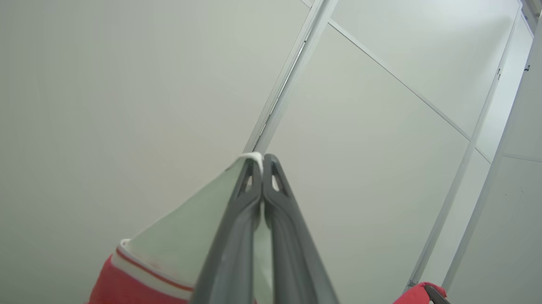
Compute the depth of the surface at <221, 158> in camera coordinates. 71.6cm
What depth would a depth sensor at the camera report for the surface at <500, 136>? 117.3cm
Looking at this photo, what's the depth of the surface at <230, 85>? 68.4cm
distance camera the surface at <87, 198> 58.8cm
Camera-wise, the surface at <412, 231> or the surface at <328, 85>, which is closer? The surface at <328, 85>
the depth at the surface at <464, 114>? 106.7cm
